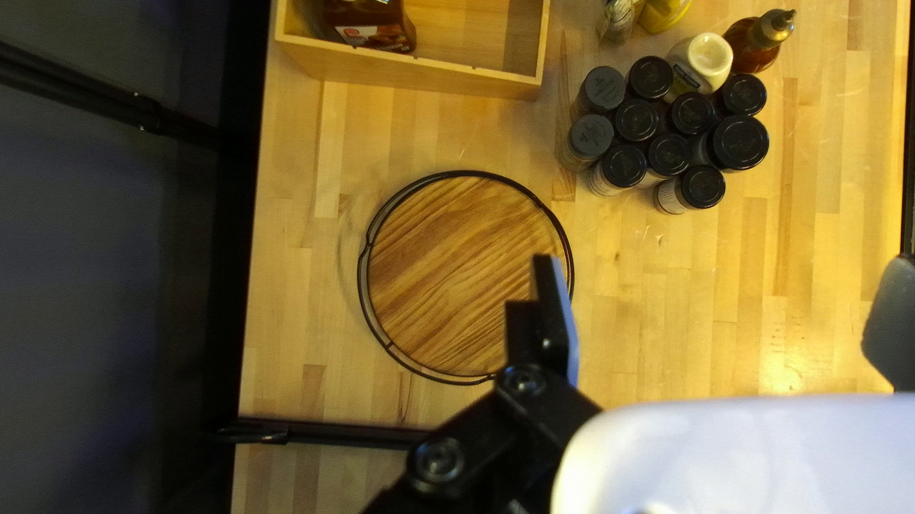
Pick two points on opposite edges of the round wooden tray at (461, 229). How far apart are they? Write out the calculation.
Real span ≈ 24.5 cm
Opposite edges: (386, 349), (527, 189)
Span in the image = √((527 - 386)² + (349 - 189)²) = 213 px
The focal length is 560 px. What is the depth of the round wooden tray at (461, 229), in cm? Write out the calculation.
Depth = focal length · real span / span in the image = 560 · 24.5 / 213 = 64.4 cm
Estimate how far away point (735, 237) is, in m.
0.667
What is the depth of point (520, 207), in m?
0.648
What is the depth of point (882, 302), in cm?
14.5
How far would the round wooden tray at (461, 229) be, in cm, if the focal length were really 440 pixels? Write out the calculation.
Depth = focal length · real span / span in the image = 440 · 24.5 / 213 = 50.6 cm
